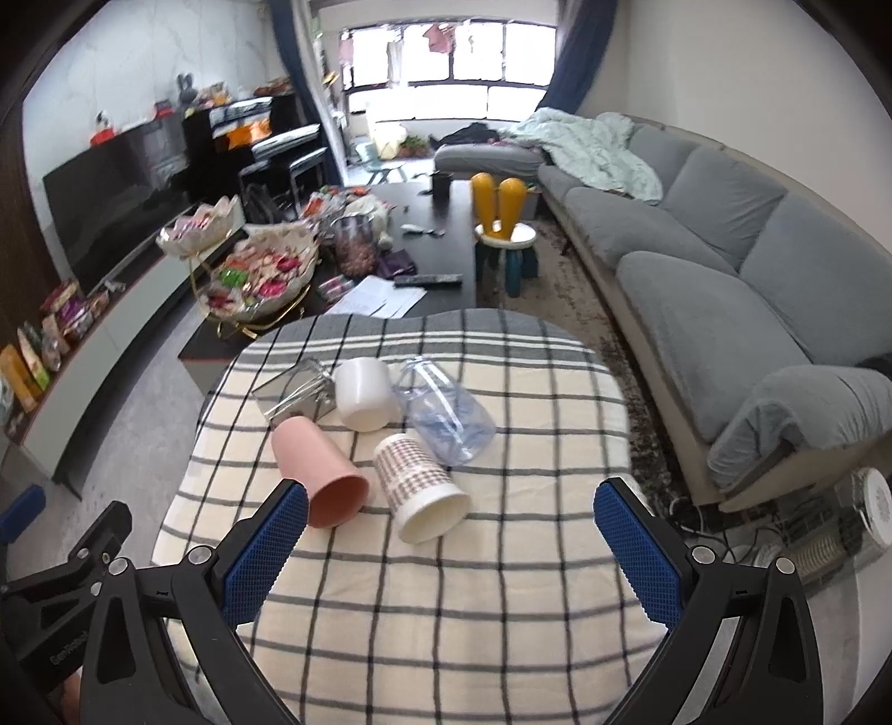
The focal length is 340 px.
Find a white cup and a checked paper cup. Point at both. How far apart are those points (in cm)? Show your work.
White cup: pixel (363, 394), depth ≈ 36.8 cm
Checked paper cup: pixel (428, 504), depth ≈ 27.1 cm
Difference across the image ≈ 11.8 cm
Depth difference = 36.8 - 27.1 = 9.7 cm
Total distance = sqrt(difference across the image^2 + depth difference^2) = sqrt(11.8^2 + 9.7^2) = 15.3 cm
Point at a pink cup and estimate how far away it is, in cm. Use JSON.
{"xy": [308, 457], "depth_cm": 30.1}
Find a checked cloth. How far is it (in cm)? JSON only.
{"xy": [512, 618], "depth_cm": 25.9}
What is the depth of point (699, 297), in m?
0.769
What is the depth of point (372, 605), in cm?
26.6
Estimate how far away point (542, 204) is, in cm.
209.9
